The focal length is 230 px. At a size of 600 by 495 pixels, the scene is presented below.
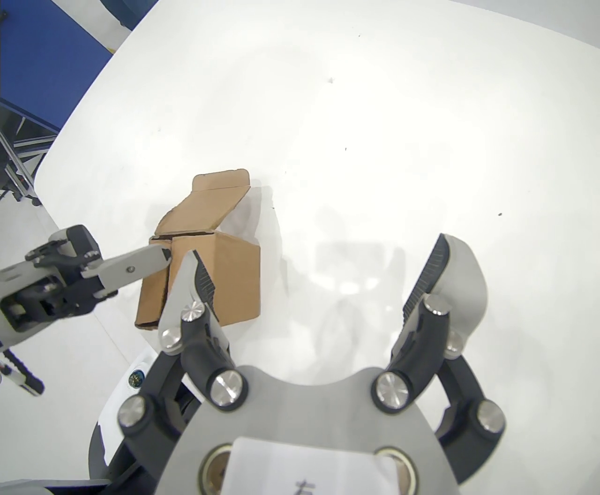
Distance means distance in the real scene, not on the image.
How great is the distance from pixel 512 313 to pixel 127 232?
46.6 centimetres

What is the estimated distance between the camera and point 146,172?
337 millimetres

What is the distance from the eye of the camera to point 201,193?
0.256 m

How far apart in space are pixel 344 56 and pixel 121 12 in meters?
1.599

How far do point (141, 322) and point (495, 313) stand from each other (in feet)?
1.015

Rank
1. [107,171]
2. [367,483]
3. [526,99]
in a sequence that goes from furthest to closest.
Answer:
1. [107,171]
2. [526,99]
3. [367,483]

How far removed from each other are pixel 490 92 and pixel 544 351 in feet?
0.868

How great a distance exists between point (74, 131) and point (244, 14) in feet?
1.327

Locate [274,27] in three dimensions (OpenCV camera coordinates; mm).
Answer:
(-49, -333, 342)

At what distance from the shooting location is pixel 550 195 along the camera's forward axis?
0.205 meters

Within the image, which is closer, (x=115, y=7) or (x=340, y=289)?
(x=340, y=289)

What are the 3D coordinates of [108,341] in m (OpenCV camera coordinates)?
(-0.264, 0.138, 0.285)

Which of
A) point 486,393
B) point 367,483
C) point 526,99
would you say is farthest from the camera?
point 526,99

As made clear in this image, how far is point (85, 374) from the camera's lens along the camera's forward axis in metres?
0.283

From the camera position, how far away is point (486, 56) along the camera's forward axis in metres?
0.248

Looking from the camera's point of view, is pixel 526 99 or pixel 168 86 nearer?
pixel 526 99

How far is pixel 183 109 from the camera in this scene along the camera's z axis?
350mm

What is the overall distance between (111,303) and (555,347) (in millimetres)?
495

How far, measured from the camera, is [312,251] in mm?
248

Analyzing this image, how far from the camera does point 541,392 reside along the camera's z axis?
0.574ft

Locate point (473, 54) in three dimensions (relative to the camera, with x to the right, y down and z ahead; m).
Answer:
(0.197, -0.218, 0.253)

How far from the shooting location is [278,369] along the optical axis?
0.753 feet

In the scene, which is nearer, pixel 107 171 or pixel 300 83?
pixel 300 83
